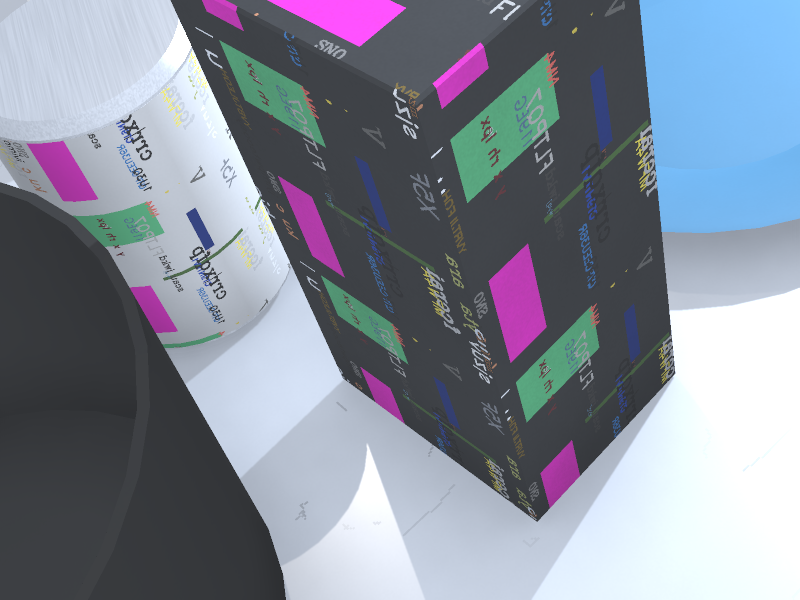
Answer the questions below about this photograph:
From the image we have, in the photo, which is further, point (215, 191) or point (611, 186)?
point (215, 191)

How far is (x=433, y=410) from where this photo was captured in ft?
1.187

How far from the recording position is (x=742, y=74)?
17.78 inches

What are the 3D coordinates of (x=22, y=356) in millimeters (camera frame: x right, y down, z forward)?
(-122, 18, 403)

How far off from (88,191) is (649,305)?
167 millimetres

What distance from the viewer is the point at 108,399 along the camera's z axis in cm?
41.1

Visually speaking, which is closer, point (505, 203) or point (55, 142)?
point (505, 203)

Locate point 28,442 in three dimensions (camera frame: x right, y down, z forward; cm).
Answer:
(-12.5, 4.8, 42.0)

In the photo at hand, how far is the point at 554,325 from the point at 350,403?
0.358 ft

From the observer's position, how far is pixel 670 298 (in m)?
0.402

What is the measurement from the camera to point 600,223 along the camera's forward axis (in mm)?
307

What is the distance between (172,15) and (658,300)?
0.165m

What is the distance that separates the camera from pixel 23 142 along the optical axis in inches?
14.05

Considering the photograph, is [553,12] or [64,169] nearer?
[553,12]

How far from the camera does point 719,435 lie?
0.367 metres

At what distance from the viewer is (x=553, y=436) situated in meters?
0.344

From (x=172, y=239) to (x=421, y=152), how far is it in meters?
0.161

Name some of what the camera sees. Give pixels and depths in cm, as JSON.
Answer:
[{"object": "can", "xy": [139, 159], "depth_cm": 36.5}]
